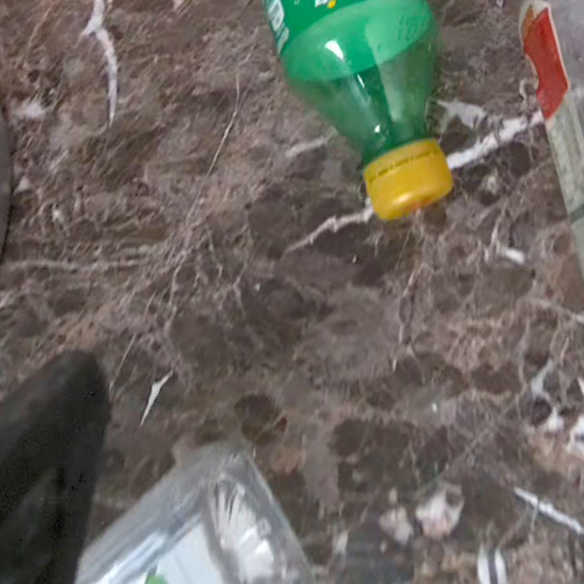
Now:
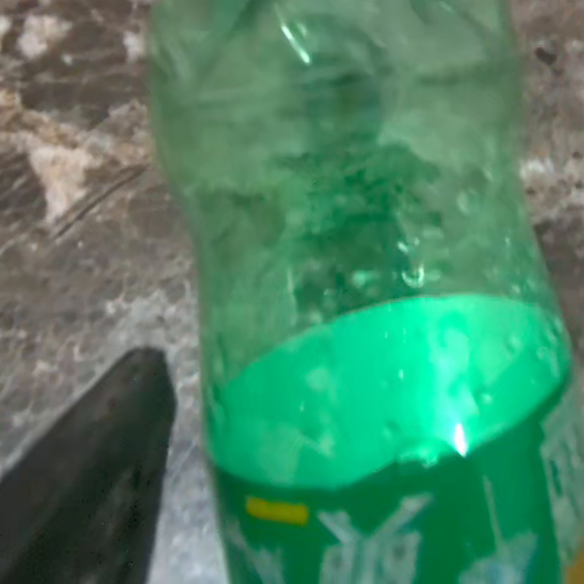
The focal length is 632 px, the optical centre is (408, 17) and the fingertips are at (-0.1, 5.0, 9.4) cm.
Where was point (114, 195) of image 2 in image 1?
out of view
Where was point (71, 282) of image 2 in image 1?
[186, 31]
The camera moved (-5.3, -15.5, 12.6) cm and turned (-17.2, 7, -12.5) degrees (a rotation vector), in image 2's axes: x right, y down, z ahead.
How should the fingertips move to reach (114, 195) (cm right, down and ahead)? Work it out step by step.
Same point in image 1: out of view, so can't triangulate
Depth ≈ 13.6 cm
Right of the camera ≈ -6.3 cm
Down from the camera ≈ 3.6 cm
From the fingertips = (right, down, depth) - fingertips = (-6.3, 3.6, 13.6) - (-0.1, 5.0, 9.4) = (-6.2, -1.4, 4.2) cm
Is that point where the fingertips would close? no
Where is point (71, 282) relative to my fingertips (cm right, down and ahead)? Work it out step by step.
Same point in image 1: (186, 31)
Lens distortion: small
With the camera's turn undone = (186, 31) rotated by (17.2, -7, 12.5) degrees = (105, -231)
Disparity in y = -231 - 282 = -513 px
Pixels from centre = -231 - 17 = -248 px
Depth = (focal length · move down - pixels from centre · move ahead) / disparity = (632 · (-15.5) - (-248) · 12.6) / (-513) = (-9796 - (-3124.8)) / (-513) = -6671.2 / (-513) = 13.0 cm
Right of the camera ≈ -7.0 cm
Down from the camera ≈ 5.1 cm
From the fingertips = (right, down, depth) - fingertips = (-7.0, 5.1, 13.0) - (-0.1, 5.0, 9.4) = (-6.9, 0.1, 3.6) cm
Is that point where the fingertips would close? no
